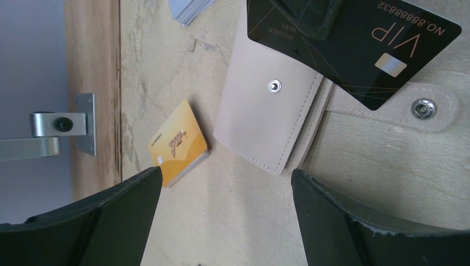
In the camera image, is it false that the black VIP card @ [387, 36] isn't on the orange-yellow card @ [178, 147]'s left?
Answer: no
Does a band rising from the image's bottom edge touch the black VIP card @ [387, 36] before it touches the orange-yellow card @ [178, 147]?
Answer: no
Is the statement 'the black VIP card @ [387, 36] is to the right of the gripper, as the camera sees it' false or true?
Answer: true
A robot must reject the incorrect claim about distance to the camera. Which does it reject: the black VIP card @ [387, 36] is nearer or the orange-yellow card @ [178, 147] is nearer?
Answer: the orange-yellow card is nearer
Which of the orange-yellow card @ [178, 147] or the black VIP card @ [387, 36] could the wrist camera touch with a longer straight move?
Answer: the orange-yellow card
